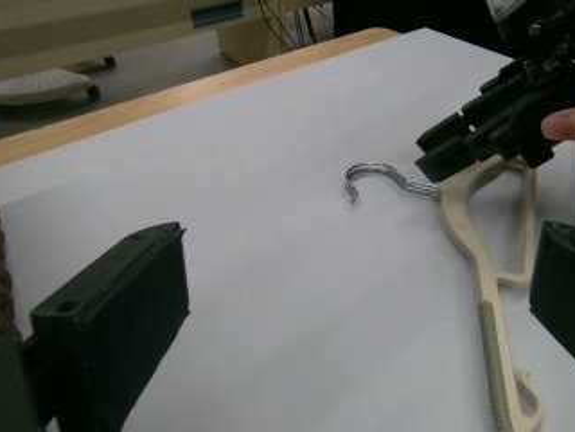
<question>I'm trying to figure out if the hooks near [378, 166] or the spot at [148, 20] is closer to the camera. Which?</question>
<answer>The hooks near [378, 166]</answer>
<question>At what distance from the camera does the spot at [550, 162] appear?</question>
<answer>35.0 cm</answer>
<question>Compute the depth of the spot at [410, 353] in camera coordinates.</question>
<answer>22.7 cm</answer>
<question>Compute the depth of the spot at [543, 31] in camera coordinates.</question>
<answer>21.7 cm</answer>
